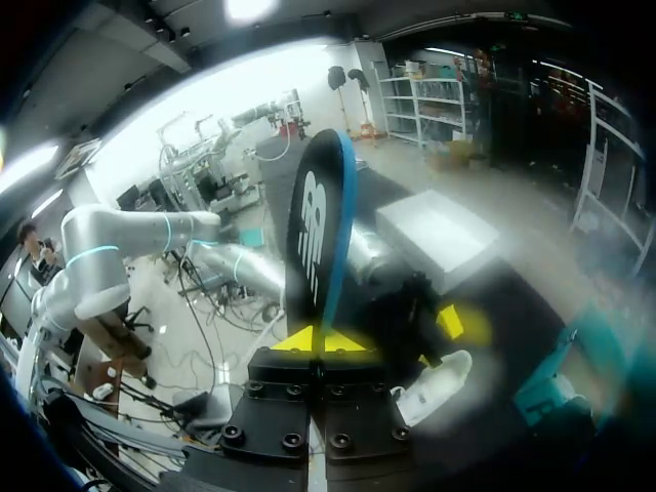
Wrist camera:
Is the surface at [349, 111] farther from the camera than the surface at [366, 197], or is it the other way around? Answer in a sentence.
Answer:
In this photo, of the surface at [349, 111] and the surface at [366, 197], the more distant one is the surface at [349, 111].
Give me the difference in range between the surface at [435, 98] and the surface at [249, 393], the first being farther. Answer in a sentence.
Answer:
The camera's distance to the surface at [435, 98] is greater than its distance to the surface at [249, 393] by 2.53 m.
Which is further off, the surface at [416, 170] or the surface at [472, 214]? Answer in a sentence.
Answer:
Given the surface at [416, 170] and the surface at [472, 214], the farther one from the lens is the surface at [416, 170].
